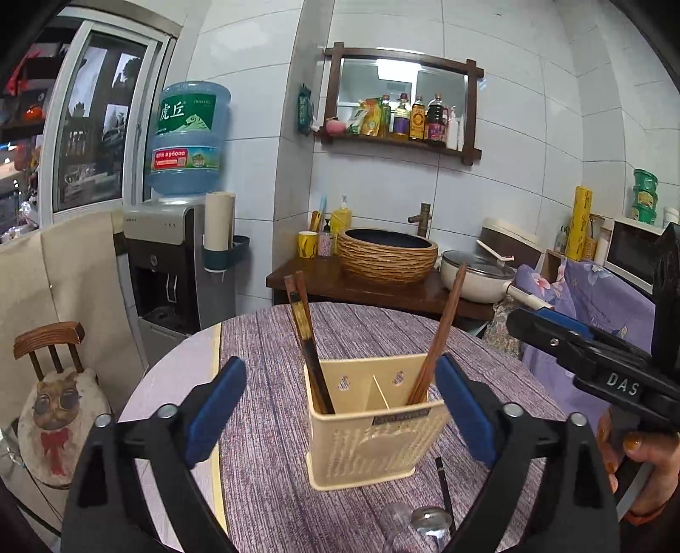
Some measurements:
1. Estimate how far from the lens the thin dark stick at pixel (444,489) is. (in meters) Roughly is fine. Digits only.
0.23
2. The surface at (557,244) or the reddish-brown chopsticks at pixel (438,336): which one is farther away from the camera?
surface at (557,244)
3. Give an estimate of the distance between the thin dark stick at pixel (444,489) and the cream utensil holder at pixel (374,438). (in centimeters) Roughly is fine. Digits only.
16
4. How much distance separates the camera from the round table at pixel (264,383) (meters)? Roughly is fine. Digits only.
0.40
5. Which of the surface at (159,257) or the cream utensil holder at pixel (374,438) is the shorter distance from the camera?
cream utensil holder at pixel (374,438)
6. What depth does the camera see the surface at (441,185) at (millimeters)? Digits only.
1084
